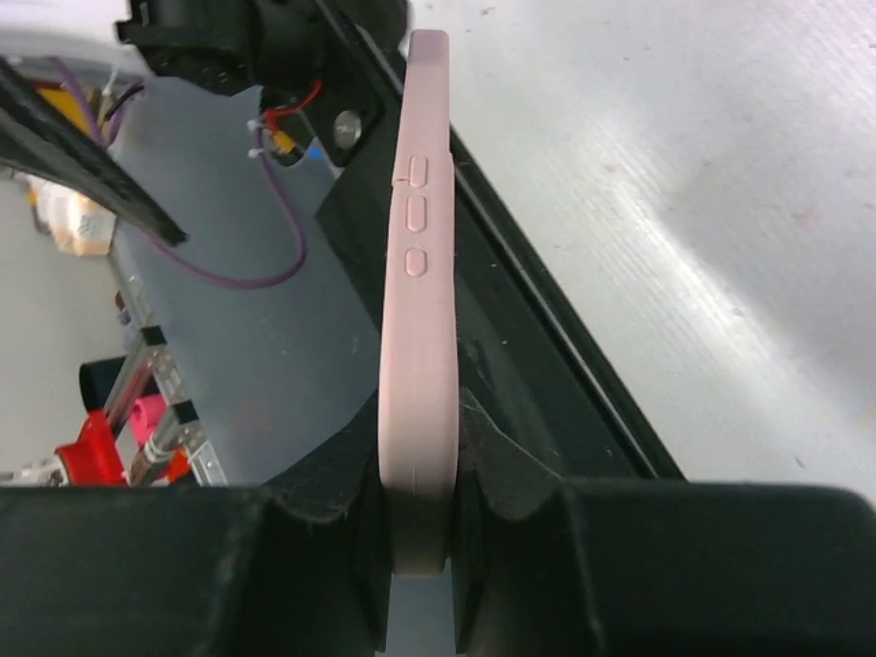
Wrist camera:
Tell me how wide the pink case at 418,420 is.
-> 1.2cm
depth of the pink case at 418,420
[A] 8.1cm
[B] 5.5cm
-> A
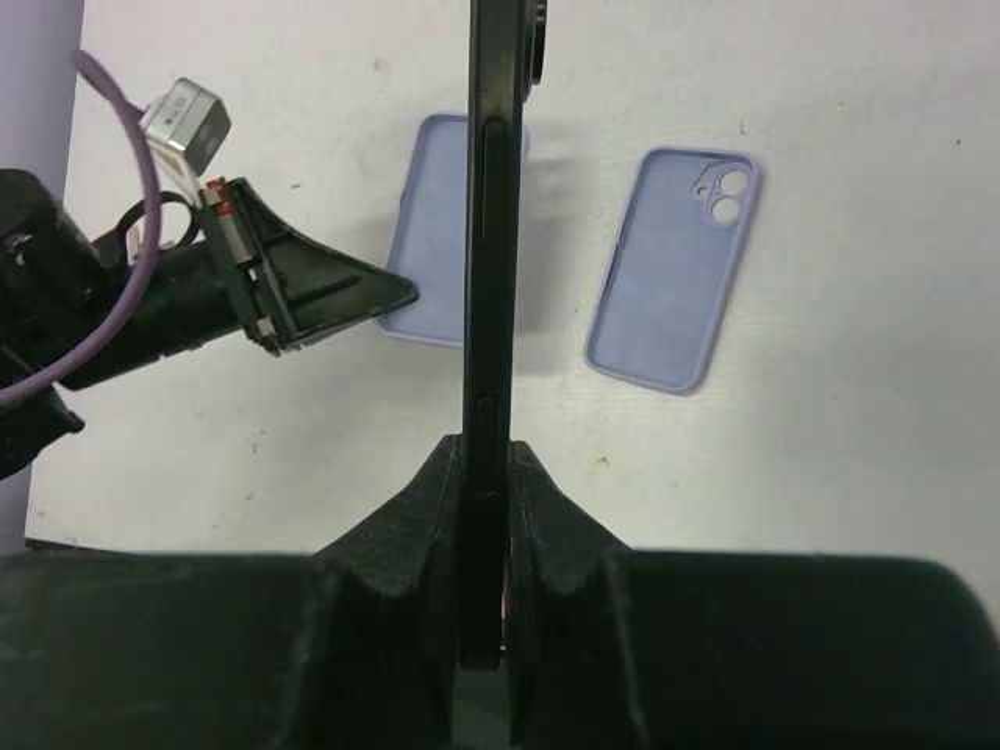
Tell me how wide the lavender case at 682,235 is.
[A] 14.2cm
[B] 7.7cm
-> B
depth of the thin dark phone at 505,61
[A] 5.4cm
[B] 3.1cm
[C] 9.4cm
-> C
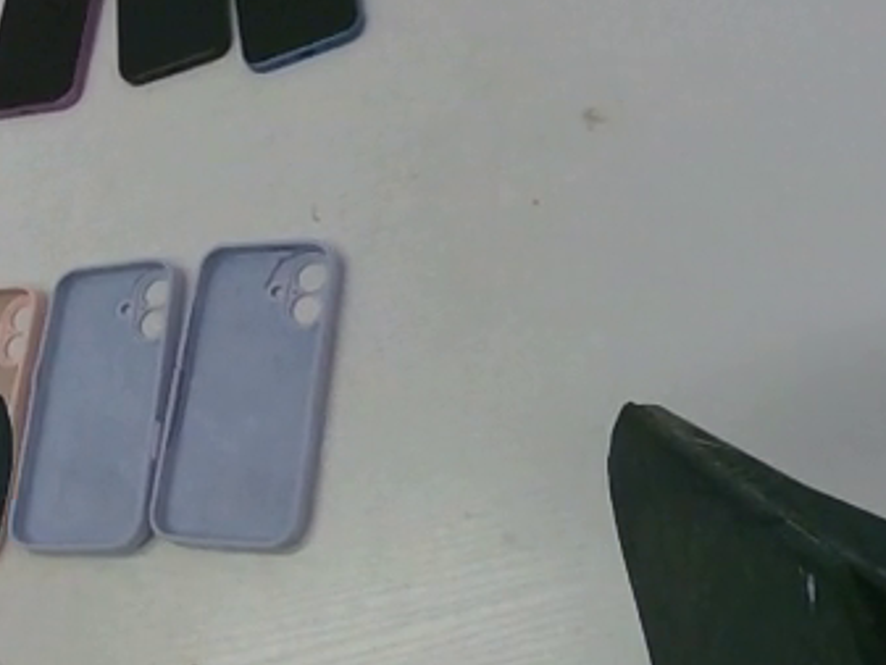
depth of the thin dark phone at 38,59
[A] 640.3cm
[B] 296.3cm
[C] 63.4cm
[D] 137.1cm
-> C
